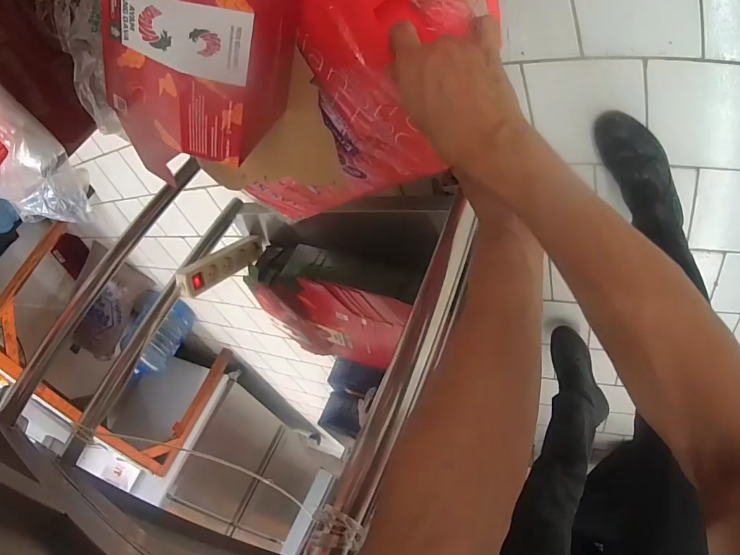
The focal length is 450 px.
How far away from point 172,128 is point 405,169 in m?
0.258

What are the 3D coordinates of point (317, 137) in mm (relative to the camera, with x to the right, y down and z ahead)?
(-57, -154, 470)

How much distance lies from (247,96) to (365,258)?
1.697ft

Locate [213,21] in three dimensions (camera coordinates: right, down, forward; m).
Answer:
(-0.112, -0.187, 0.270)

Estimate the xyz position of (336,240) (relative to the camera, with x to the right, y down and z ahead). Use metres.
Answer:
(-0.065, -0.074, 0.873)

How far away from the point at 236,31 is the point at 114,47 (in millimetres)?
153

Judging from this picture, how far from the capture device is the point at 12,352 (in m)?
1.274

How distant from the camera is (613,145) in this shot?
60.2cm

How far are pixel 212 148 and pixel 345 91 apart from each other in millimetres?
138

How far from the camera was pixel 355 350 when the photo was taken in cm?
95.9

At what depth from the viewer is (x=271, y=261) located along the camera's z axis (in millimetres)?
937

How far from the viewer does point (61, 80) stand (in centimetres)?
48.7

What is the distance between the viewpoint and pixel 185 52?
0.296m

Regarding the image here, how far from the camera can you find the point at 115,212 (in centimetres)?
161.8

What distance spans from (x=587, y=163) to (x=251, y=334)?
1781 millimetres

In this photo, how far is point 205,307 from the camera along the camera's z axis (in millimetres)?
2091

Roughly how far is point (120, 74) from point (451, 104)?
1.034 feet

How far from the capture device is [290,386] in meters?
2.394
